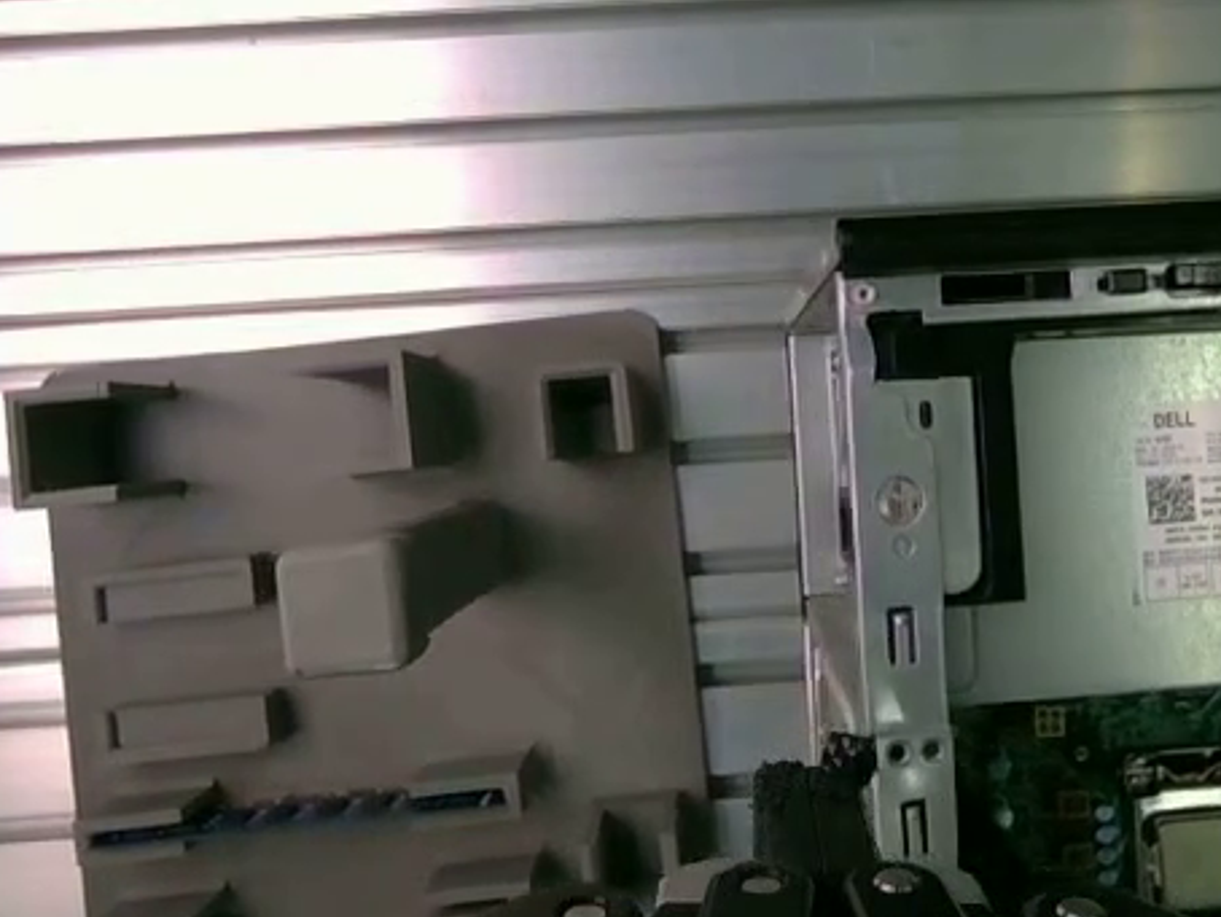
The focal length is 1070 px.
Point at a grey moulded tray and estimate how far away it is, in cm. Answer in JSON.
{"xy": [377, 619], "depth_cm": 23.2}
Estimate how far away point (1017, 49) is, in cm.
38.8
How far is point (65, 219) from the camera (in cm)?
37.9
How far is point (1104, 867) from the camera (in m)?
0.358
